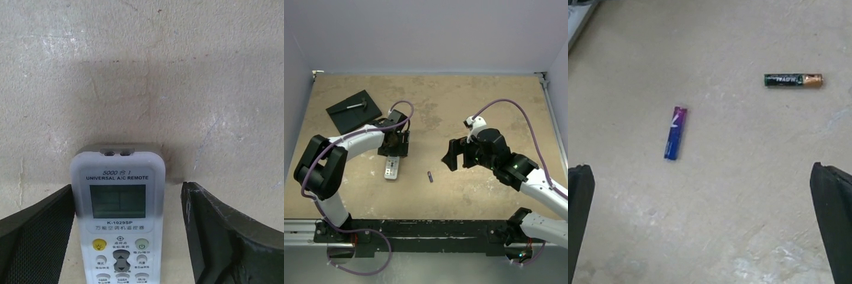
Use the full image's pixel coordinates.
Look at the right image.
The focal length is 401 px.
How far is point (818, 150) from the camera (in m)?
0.295
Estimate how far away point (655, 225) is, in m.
0.324
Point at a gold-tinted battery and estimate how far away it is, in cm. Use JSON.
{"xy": [792, 80], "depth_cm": 30.0}
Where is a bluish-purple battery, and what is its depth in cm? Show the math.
Position in the image: (675, 132)
Edges: (670, 160), (681, 107)
Span in the image = √((681 - 670)² + (160 - 107)²) = 54 px
Actual span ≈ 4.4 cm
Distance = focal length · actual span / span in the image = 401 · 4.4 / 54 = 32.7 cm
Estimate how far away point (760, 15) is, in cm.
32.4
